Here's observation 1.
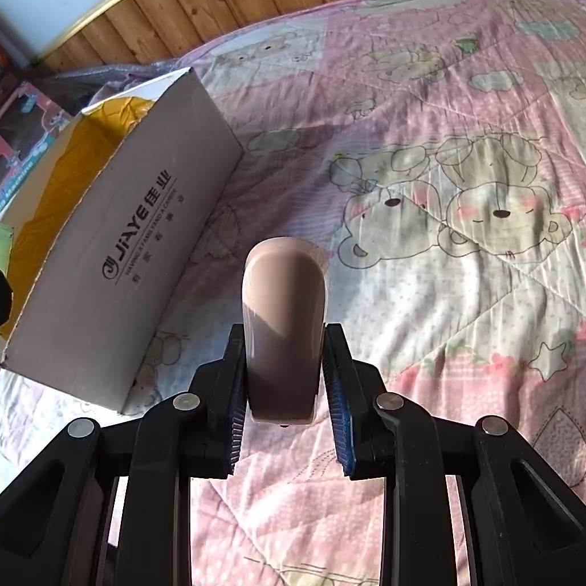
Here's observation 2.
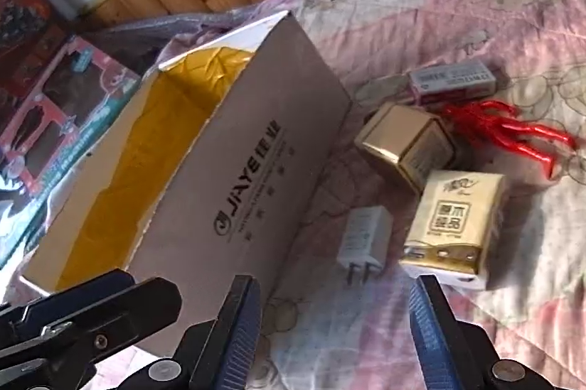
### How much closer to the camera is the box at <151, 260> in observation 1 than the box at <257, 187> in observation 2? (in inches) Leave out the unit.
2.1

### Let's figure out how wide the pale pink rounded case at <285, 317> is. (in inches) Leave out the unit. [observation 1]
0.9

